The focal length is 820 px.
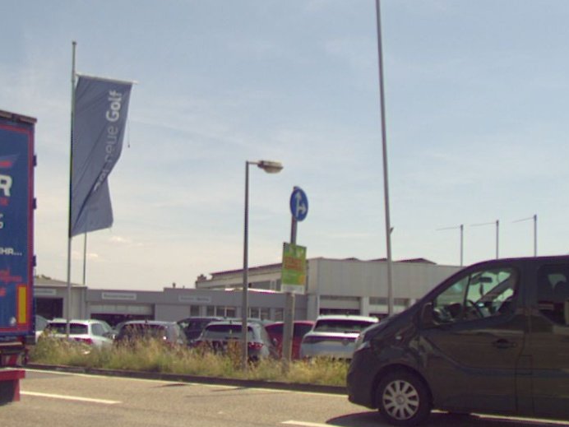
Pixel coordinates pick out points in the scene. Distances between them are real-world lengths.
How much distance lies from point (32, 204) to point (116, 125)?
9486mm

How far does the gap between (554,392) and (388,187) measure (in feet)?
22.5

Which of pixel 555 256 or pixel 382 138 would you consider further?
pixel 382 138

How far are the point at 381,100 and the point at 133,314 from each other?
20.9 ft

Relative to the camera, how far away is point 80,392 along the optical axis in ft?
35.0

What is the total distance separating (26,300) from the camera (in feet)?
34.3

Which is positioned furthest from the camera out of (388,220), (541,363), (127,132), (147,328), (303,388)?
(127,132)

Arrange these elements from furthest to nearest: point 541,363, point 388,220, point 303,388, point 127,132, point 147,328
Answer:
point 127,132, point 147,328, point 388,220, point 303,388, point 541,363

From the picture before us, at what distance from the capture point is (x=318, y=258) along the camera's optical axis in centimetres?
6647

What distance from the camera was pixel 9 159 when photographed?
10364 mm

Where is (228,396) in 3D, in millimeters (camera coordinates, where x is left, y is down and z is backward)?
(735, 2281, -10458)

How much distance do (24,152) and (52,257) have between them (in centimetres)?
142

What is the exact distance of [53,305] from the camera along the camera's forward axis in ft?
35.6

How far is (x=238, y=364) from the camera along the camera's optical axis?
14.4 metres

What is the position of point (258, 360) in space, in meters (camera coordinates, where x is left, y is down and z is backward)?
(0.49, 2.55, -14.59)

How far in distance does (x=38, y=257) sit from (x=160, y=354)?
5410 mm

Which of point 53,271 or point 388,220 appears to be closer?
point 53,271

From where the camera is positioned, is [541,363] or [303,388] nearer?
[541,363]

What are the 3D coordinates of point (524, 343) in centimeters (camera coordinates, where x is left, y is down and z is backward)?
(-244, 132, -892)

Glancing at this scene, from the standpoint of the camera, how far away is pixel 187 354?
15421 millimetres

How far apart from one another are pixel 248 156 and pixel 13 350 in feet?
21.8

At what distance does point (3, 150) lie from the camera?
1024 centimetres

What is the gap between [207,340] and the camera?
15.5 m
